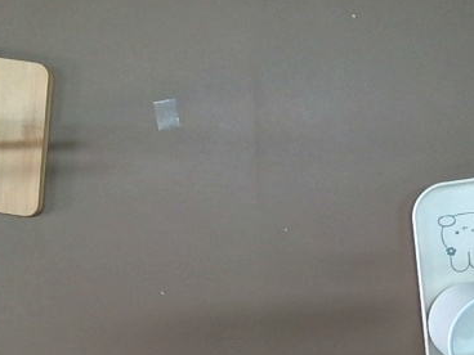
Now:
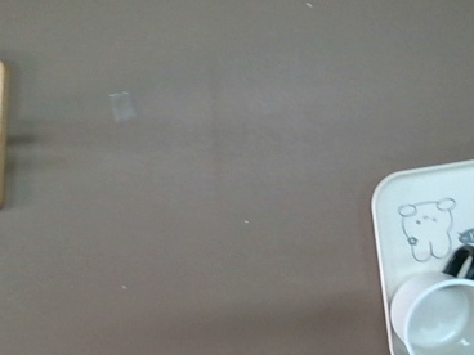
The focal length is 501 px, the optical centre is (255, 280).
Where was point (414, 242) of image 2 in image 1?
[452, 252]
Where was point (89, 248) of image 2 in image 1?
[129, 254]
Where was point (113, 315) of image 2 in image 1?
[151, 321]
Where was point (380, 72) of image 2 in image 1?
[423, 83]
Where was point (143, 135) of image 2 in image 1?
[185, 142]
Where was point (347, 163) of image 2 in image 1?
[388, 173]
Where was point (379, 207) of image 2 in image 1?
[419, 217]
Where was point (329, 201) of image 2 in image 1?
[369, 210]
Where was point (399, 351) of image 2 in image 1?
out of view
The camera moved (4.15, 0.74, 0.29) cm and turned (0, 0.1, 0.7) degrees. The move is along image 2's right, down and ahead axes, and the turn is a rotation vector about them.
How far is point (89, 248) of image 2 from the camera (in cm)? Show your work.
Same point in image 1: (129, 254)
Lens distortion: small
Without the rotation = (129, 254) rotated by (0, -0.1, -0.7) degrees = (128, 256)
Parallax in x = 128 - 89 = 39 px
Pixels from centre = 128 - 255 = -127 px
Depth = (focal length · move right - pixels from centre · move ahead) / parallax = (501 · 4.15 - (-127) · 0.29) / 39 = (2079.15 - (-36.83)) / 39 = 2115.98 / 39 = 54.3 cm
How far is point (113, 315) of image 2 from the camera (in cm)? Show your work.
Same point in image 1: (151, 321)
Lens distortion: small
Without the rotation = (151, 321) rotated by (0, -0.1, -0.7) degrees = (151, 322)
Parallax in x = 151 - 113 = 38 px
Pixels from centre = 151 - 255 = -104 px
Depth = (focal length · move right - pixels from centre · move ahead) / parallax = (501 · 4.15 - (-104) · 0.29) / 38 = (2079.15 - (-30.16)) / 38 = 2109.31 / 38 = 55.5 cm
